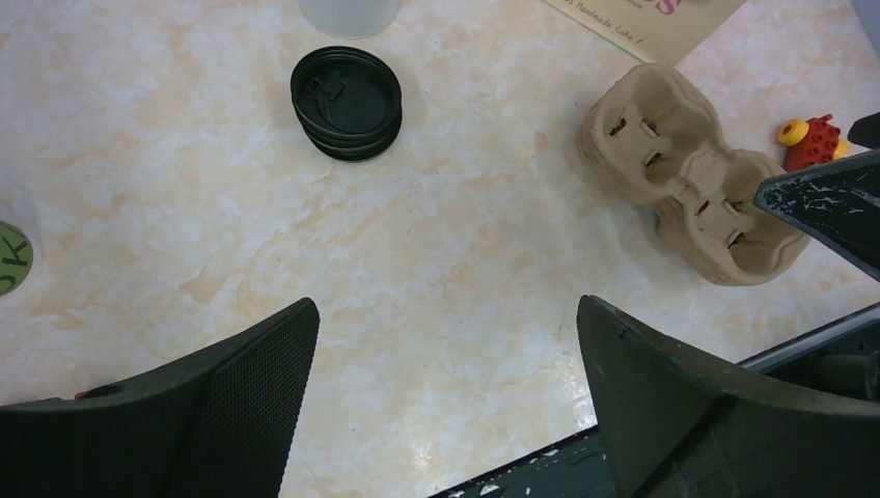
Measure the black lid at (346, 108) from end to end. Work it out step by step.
Actual span ≈ 9.9 cm
Edges: (346, 48), (346, 160)
Apparent span = 160 − 48 = 112 px
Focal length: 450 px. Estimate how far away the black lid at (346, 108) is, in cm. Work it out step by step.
Distance from the camera = focal length × actual span ÷ apparent span = 450 × 9.9 ÷ 112 = 39.8 cm
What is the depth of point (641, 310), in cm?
44.1
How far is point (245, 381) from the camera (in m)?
0.095
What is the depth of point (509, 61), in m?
0.467
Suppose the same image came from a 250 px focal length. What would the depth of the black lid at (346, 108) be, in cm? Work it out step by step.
Distance from the camera = focal length × actual span ÷ apparent span = 250 × 9.9 ÷ 112 = 22.1 cm
